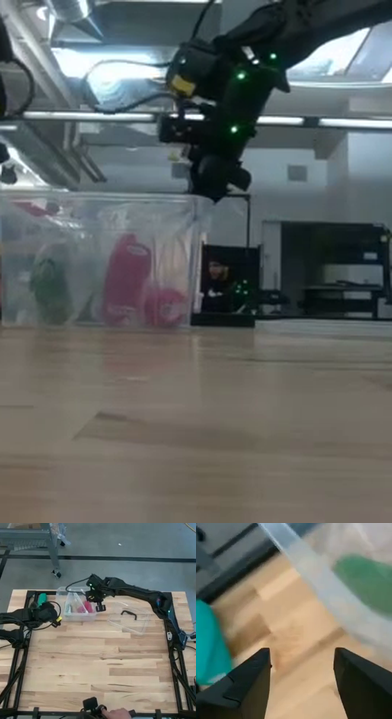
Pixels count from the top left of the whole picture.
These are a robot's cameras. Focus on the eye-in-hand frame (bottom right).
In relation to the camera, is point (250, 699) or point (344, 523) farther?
point (344, 523)

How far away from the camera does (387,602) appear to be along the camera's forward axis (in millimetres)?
255

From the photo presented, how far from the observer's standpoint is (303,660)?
257mm

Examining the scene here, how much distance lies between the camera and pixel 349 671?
0.271 feet

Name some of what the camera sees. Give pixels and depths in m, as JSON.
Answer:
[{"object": "green roll", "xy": [385, 585], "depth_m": 0.263}, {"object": "teal roll", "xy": [204, 649], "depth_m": 0.262}]

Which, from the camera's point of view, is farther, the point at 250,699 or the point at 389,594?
the point at 389,594

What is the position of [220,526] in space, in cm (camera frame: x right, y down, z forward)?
(-53.3, -68.7, 153.6)

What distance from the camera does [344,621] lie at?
261 millimetres

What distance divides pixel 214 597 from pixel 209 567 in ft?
3.038

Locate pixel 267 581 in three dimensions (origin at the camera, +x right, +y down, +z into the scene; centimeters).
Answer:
(-4.0, -5.8, 31.7)

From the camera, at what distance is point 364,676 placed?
0.241 ft

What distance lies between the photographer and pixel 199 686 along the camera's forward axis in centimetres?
26.0

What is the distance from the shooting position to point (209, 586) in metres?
0.321

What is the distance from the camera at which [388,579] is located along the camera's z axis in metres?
0.265

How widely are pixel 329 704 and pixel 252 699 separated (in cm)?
18.2

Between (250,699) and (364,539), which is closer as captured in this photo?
(250,699)

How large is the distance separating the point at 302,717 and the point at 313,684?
3.6cm

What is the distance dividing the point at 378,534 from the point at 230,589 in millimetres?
220
